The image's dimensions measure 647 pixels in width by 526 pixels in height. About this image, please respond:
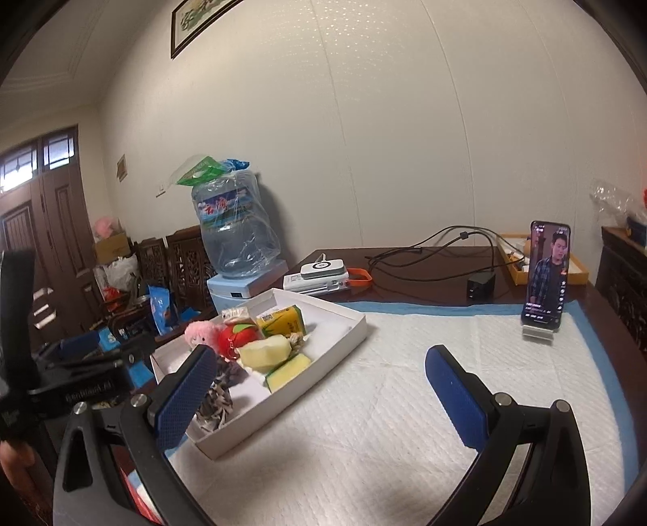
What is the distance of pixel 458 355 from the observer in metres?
0.29

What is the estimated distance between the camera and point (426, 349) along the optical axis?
1.068 ft

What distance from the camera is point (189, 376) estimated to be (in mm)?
84

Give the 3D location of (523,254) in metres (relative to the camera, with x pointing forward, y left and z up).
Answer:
(0.474, -0.513, 0.049)

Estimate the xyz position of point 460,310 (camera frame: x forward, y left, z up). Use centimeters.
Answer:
(38.9, -24.7, -6.5)

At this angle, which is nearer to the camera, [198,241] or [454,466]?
[454,466]

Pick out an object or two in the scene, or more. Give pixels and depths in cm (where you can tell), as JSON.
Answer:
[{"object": "charger", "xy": [481, 286], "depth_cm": 39.0}, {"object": "phone", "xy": [546, 276]}, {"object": "yellow-green sponge", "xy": [287, 372], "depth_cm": 28.4}, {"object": "tray", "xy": [352, 337], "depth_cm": 35.3}]

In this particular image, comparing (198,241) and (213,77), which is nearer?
(213,77)

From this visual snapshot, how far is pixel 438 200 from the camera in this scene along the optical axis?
2.264 feet

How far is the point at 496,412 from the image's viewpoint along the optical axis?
2.28 inches

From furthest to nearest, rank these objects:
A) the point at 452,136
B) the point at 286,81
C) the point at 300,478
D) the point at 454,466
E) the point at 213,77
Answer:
the point at 213,77
the point at 286,81
the point at 452,136
the point at 300,478
the point at 454,466

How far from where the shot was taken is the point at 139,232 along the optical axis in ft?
5.70

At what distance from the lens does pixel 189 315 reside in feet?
4.11

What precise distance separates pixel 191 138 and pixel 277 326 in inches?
47.59

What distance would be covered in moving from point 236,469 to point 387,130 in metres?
0.87

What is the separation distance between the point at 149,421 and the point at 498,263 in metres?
0.70

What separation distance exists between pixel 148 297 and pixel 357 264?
52.10 inches

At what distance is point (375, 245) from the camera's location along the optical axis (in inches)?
33.60
